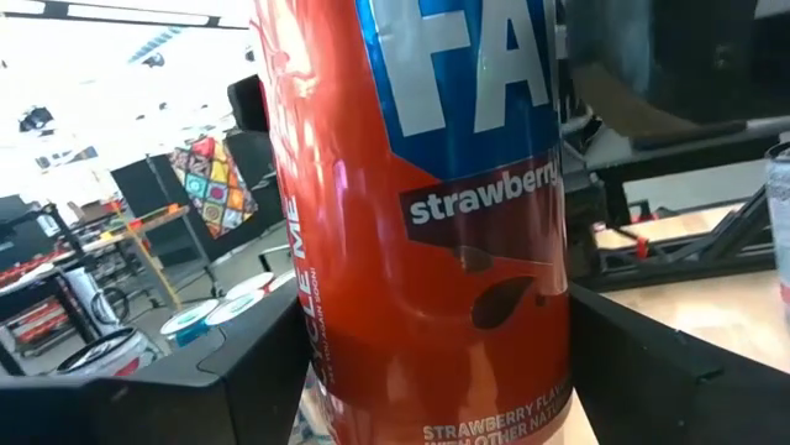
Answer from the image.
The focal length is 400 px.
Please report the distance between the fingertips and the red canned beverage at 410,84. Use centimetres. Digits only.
6.0
